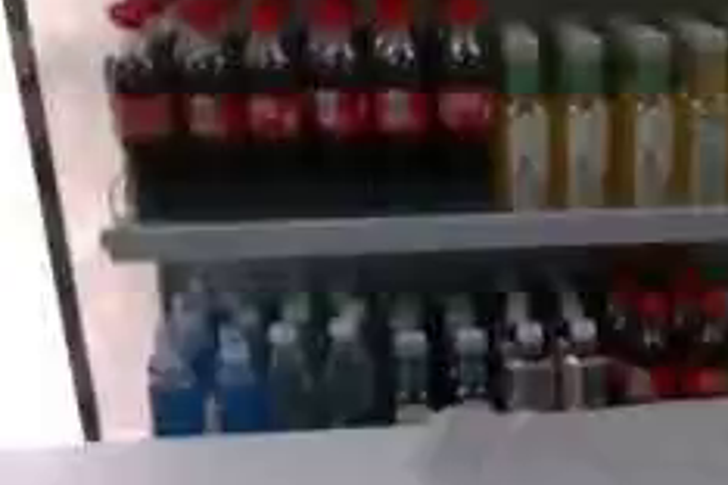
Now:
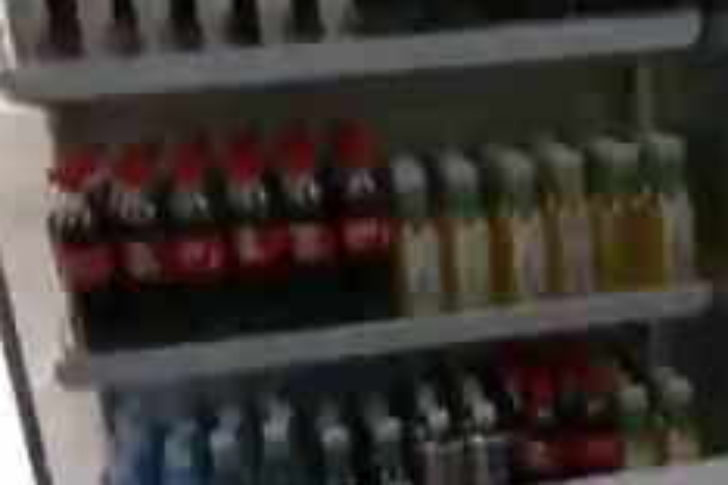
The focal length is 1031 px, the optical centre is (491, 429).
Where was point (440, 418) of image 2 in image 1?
[531, 332]
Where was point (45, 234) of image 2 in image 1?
[99, 81]
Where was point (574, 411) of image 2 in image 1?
[685, 339]
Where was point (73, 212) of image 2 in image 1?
[132, 56]
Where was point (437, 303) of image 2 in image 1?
[541, 197]
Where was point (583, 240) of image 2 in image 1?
[719, 138]
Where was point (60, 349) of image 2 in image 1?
[108, 218]
